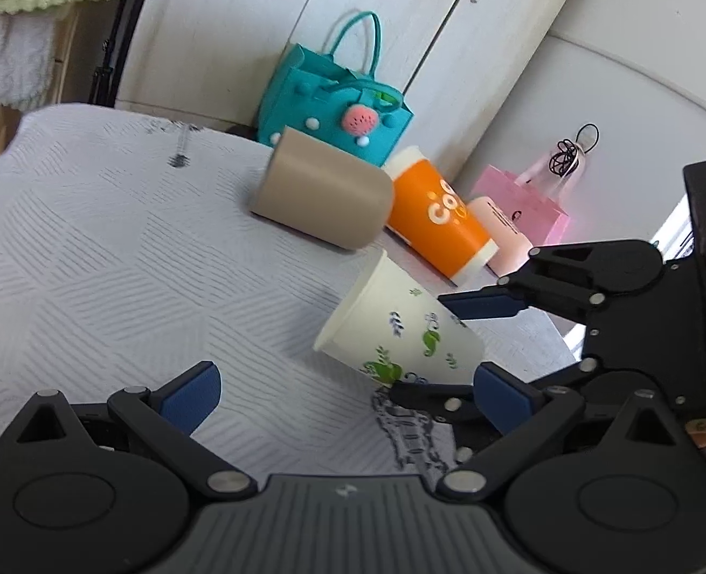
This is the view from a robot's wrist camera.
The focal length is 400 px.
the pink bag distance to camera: 96.4 cm
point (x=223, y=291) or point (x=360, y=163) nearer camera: point (x=223, y=291)
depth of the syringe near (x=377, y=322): not in view
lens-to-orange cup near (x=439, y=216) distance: 37.4 cm
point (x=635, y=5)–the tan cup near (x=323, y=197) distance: 116.7 cm
